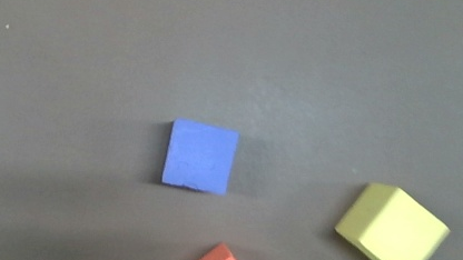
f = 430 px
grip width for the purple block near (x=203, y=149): 58 mm
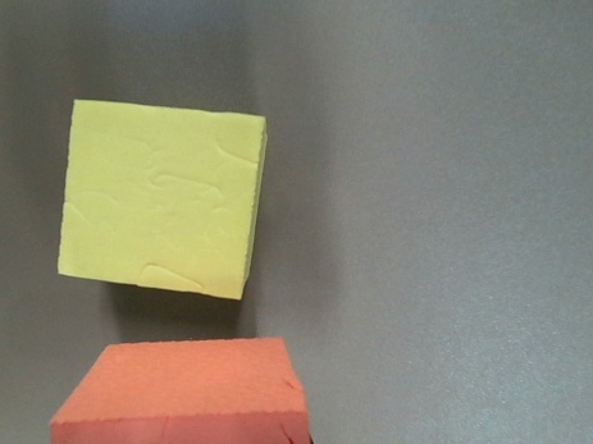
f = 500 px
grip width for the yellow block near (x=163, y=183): 63 mm
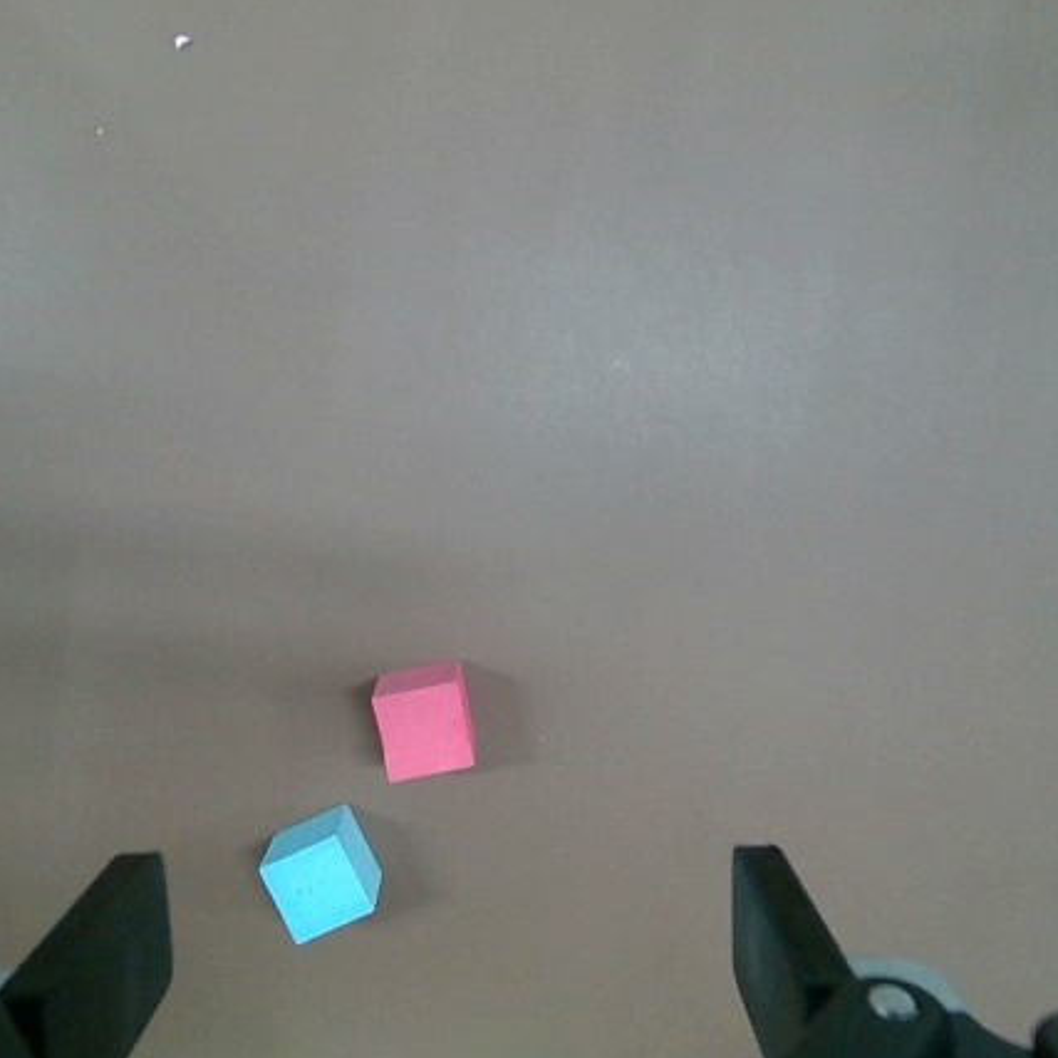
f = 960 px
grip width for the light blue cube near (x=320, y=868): 73 mm
